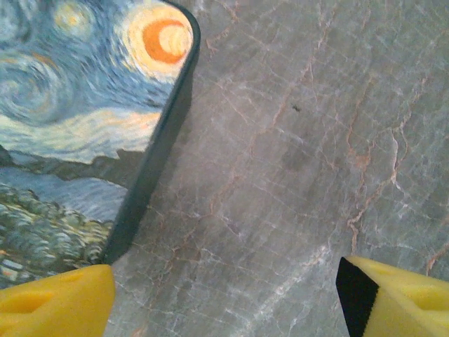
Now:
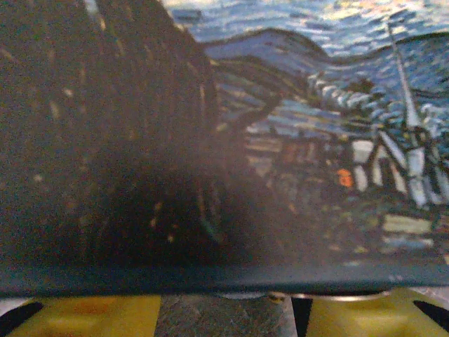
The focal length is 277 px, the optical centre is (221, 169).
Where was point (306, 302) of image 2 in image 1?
on the gripper
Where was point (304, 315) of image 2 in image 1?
on the gripper
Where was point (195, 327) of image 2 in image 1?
out of view
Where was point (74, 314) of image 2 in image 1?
on the gripper
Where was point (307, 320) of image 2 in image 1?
on the gripper
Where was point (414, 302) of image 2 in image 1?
on the gripper
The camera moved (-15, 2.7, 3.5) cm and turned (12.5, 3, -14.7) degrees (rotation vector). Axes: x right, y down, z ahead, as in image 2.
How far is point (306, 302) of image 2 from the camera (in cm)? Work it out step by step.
Same point in image 1: it moves with the camera, so can't triangulate
Estimated depth ≈ 7.7 cm
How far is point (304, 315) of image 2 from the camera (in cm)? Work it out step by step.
Same point in image 1: it moves with the camera, so can't triangulate
Estimated depth ≈ 7.8 cm
